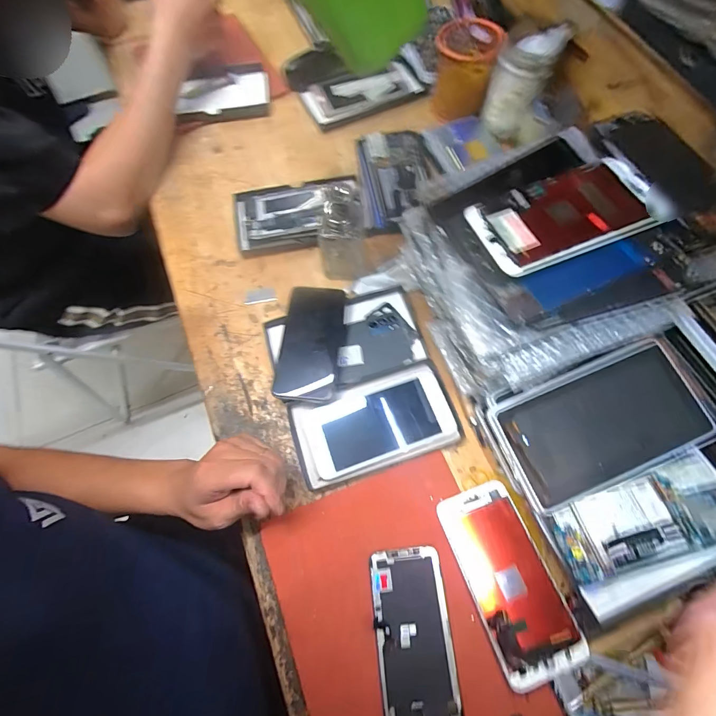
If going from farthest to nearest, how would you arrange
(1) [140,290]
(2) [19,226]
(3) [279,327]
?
(1) [140,290], (2) [19,226], (3) [279,327]

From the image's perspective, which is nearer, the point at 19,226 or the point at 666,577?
the point at 666,577

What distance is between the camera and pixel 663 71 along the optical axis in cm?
36.9

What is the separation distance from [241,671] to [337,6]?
0.535 meters

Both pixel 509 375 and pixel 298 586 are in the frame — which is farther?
pixel 298 586

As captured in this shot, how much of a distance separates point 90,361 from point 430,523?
103.7 centimetres

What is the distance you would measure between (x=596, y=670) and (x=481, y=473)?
18.5cm

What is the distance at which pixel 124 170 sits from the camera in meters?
0.511

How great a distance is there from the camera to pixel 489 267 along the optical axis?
0.314 meters

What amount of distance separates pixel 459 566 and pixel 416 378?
0.191 m

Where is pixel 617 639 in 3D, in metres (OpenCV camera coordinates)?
(0.227, 0.246, 0.326)

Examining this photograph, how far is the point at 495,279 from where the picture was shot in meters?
0.312

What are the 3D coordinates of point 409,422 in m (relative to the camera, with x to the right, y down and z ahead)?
(0.056, 0.071, 0.407)

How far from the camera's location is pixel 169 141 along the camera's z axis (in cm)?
56.0

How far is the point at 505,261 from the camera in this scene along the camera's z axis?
30.0 centimetres

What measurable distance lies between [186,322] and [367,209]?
277 mm

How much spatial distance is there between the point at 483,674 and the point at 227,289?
0.482m

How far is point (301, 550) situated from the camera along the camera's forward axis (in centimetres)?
36.5

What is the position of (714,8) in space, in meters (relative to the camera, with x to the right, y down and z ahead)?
(0.263, -0.258, 0.275)

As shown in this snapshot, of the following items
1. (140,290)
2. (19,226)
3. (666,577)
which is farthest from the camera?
(140,290)

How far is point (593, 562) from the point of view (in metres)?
0.317

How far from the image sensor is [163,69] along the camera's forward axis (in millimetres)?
562

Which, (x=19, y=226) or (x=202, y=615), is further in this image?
(x=19, y=226)
